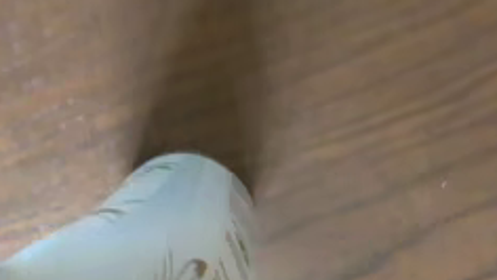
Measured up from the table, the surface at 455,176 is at 0 in.
